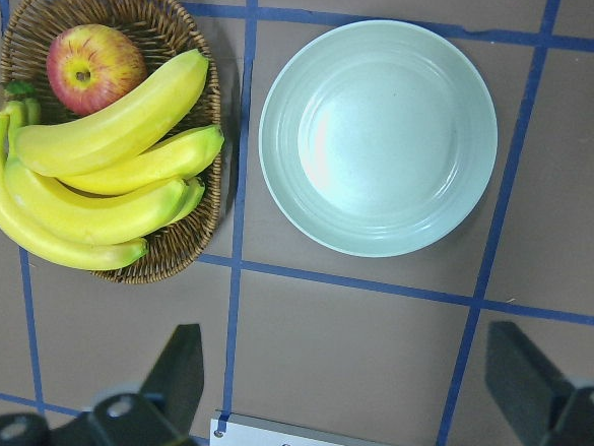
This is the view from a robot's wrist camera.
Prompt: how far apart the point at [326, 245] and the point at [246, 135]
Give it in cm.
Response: About 12.4 centimeters

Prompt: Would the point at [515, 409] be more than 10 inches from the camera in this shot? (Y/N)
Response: N

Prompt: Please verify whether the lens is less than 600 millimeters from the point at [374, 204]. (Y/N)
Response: Y

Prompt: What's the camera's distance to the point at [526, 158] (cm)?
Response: About 39.8 centimeters

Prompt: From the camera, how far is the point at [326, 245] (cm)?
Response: About 42.7 centimeters

